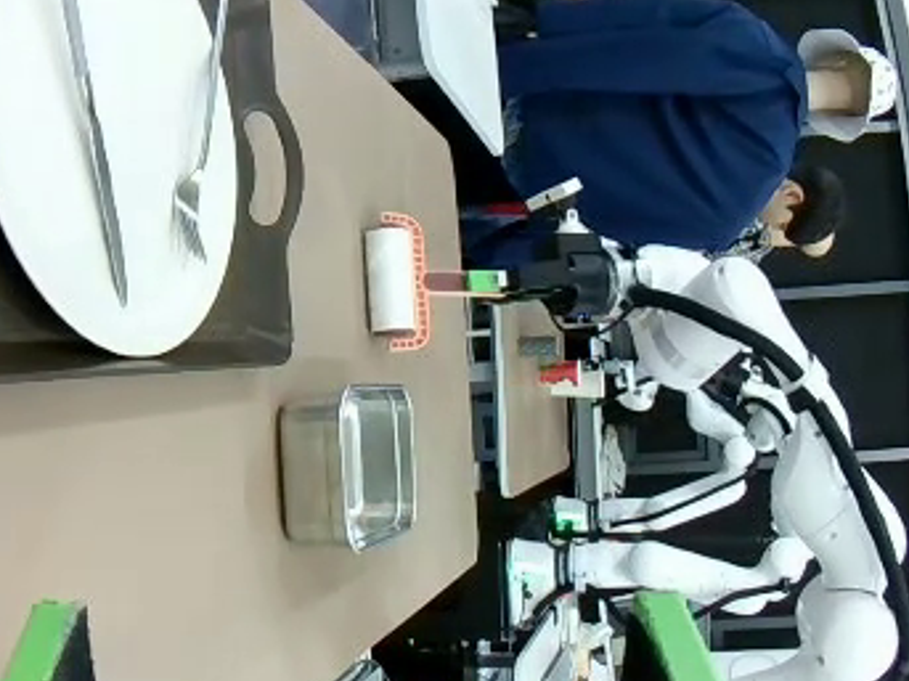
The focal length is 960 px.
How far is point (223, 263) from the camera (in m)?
0.593
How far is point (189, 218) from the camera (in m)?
0.565
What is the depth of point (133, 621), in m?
0.509
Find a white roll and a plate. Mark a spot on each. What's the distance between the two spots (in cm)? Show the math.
White roll: pixel (393, 314), depth ≈ 90.8 cm
Plate: pixel (147, 27), depth ≈ 52.9 cm
Difference in the image plane ≈ 22.0 cm
Depth difference = 90.8 − 52.9 = 37.9 cm
Total distance = √(difference in the image plane² + depth difference²) = √(22.0² + 37.9²) = 43.8 cm
